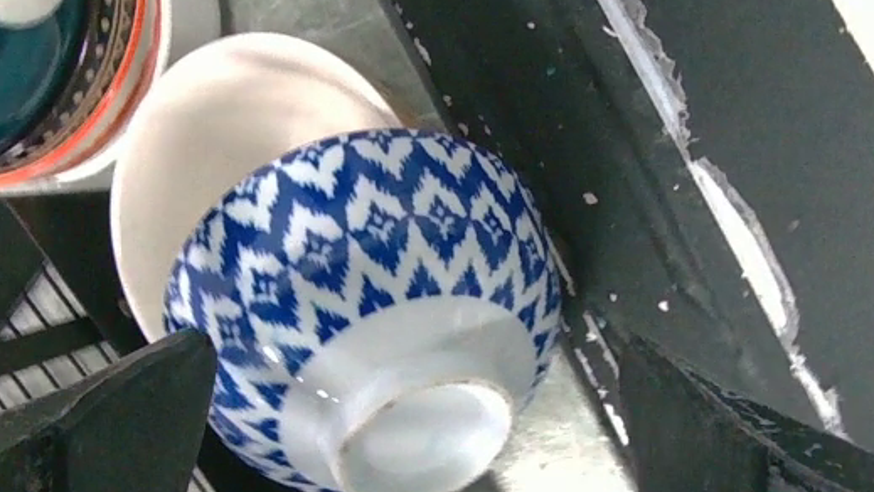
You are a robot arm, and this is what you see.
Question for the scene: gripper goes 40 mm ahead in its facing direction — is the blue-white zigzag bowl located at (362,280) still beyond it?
nope
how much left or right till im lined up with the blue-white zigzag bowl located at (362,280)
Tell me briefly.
From here, 12 mm to the left.
